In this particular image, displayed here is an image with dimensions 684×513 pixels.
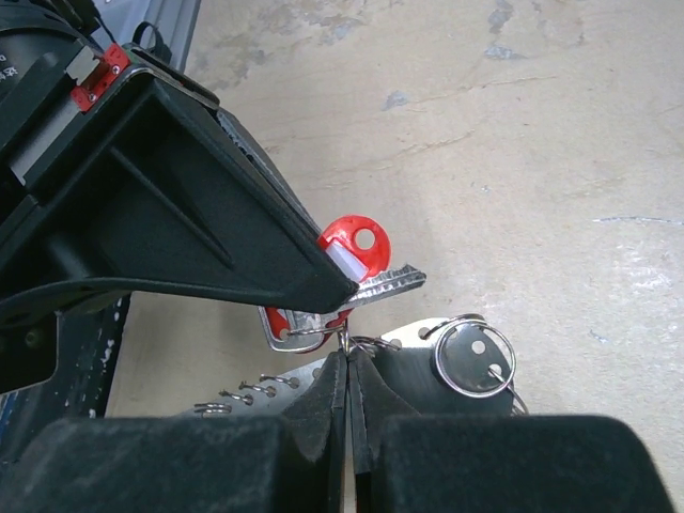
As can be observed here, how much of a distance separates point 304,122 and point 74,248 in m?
0.200

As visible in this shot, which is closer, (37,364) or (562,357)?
(562,357)

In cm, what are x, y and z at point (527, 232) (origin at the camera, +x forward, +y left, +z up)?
(21.0, -8.5, 1.1)

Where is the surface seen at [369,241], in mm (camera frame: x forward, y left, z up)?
(142, -8, 5)

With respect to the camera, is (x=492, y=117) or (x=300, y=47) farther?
(x=300, y=47)

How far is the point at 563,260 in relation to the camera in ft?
0.646

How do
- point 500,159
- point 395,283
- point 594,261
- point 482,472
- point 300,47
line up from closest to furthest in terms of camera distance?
1. point 482,472
2. point 395,283
3. point 594,261
4. point 500,159
5. point 300,47

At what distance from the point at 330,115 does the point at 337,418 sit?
0.838 feet

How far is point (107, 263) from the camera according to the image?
0.149 meters

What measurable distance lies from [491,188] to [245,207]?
0.141 meters

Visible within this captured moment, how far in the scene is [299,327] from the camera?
0.465 ft

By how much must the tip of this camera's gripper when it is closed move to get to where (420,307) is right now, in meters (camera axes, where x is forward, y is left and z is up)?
(0.061, -0.033, 0.005)

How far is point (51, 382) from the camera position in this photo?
0.856 feet

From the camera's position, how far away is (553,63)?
0.263 m

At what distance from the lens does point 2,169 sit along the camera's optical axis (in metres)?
0.136

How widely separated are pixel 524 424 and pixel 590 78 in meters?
0.269

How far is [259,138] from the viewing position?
0.323 metres

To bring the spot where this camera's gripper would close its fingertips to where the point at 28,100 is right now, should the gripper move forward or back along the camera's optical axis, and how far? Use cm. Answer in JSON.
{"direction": "back", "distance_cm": 1.9}

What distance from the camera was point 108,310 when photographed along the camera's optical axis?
0.914ft

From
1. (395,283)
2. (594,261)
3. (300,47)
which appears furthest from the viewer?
(300,47)

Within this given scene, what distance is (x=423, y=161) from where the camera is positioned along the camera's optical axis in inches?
10.11

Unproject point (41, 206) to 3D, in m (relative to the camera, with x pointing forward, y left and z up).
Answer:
(0.139, 0.089, 0.015)

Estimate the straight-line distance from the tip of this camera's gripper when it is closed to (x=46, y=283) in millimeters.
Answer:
101

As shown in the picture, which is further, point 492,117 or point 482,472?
point 492,117

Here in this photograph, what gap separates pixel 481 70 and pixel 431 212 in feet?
0.359

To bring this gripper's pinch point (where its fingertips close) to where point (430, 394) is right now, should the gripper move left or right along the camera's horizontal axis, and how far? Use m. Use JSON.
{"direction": "right", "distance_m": 0.025}

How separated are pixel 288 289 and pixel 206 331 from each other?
126mm
